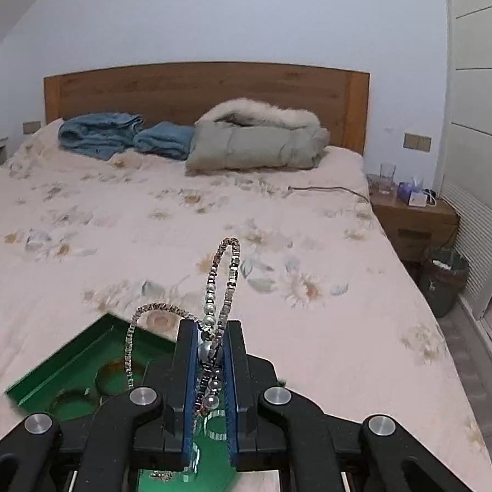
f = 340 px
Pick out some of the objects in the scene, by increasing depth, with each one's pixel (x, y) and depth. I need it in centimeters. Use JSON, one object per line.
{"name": "bangle bracelet", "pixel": [86, 398], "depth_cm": 39.3}
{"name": "bangle bracelet", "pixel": [110, 380], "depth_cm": 42.7}
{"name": "trash can", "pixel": [445, 272], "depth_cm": 121.6}
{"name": "gray pillow", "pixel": [215, 145], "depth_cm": 127.4}
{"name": "wooden nightstand", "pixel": [410, 231], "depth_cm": 136.2}
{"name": "tissue box", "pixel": [404, 189], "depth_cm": 141.7}
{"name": "folded cloth", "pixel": [167, 139], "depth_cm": 147.5}
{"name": "folded cloth", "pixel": [101, 136], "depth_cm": 150.0}

